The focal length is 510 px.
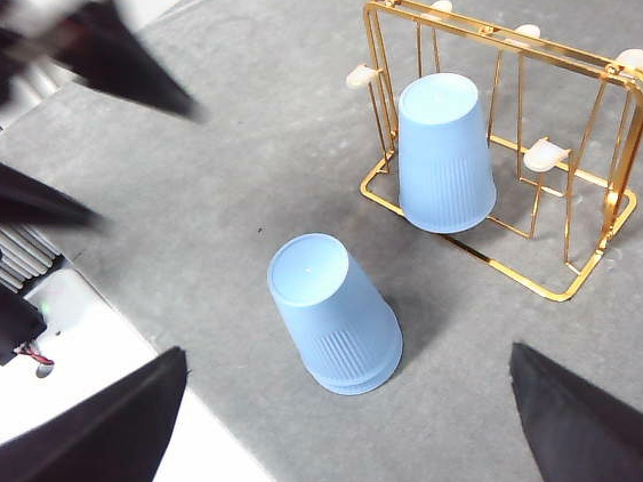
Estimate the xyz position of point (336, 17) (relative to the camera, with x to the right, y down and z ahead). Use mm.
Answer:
(21, -312, 721)

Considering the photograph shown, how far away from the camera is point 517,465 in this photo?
349 mm

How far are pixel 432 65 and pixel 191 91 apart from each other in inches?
12.79

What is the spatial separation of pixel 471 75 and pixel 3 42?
1.546 feet

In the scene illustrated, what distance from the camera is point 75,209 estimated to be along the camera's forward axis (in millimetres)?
227

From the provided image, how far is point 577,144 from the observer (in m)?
0.49

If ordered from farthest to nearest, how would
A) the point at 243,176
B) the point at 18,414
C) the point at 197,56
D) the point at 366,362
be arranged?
the point at 197,56
the point at 243,176
the point at 18,414
the point at 366,362

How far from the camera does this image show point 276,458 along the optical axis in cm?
40.0

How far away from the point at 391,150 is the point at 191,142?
261mm

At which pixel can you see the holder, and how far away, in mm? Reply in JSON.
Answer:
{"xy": [490, 30], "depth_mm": 349}

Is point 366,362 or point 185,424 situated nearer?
point 366,362

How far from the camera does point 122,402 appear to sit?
0.10 meters

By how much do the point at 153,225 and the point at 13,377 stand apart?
0.20 meters

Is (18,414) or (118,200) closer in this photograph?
(18,414)

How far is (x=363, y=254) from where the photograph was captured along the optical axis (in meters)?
0.48

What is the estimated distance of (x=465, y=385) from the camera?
0.39 meters

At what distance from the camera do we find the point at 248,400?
1.422 feet

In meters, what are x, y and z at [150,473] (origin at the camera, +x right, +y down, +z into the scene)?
(-0.035, 0.047, 0.108)
